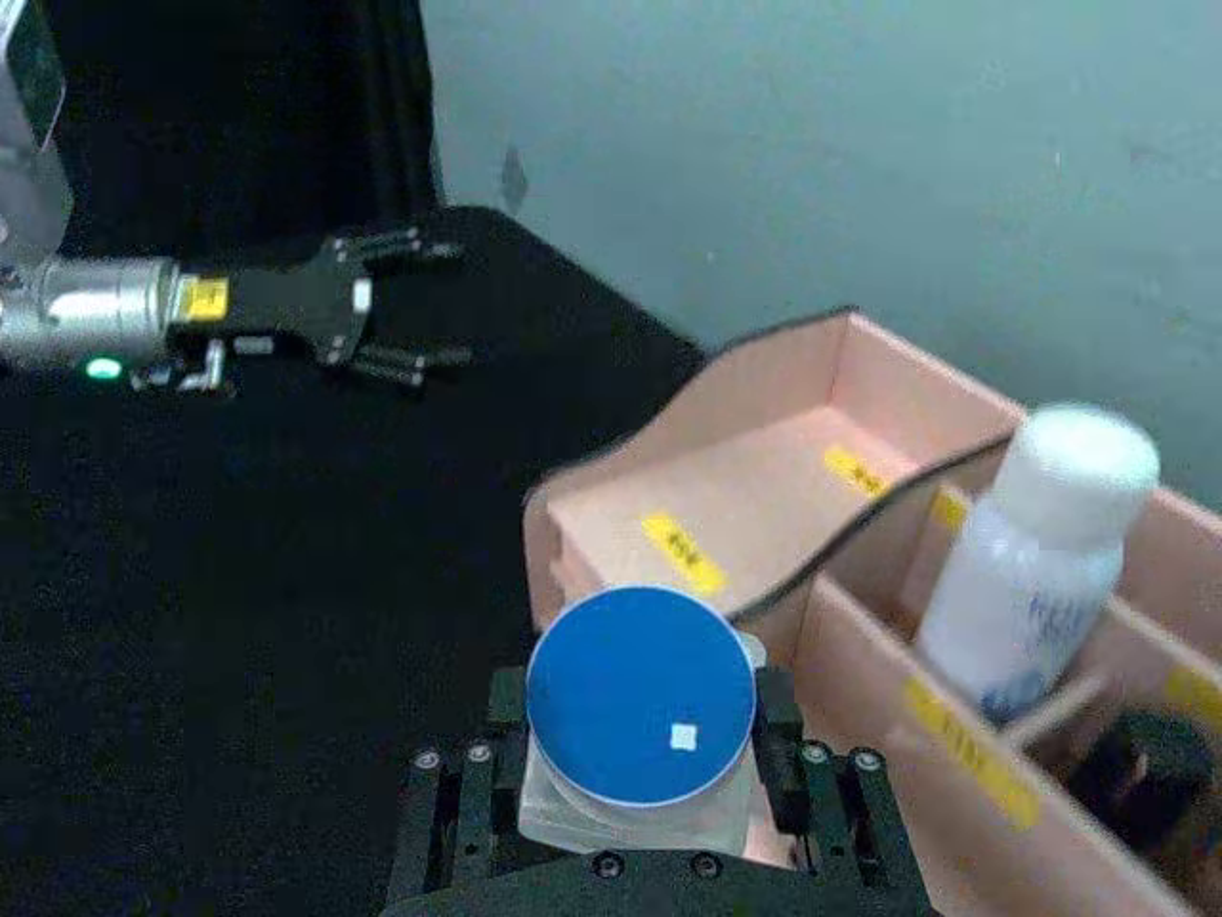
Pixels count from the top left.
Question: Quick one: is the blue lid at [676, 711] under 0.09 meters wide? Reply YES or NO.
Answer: YES.

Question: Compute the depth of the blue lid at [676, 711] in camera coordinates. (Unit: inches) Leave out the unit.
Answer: 5.9

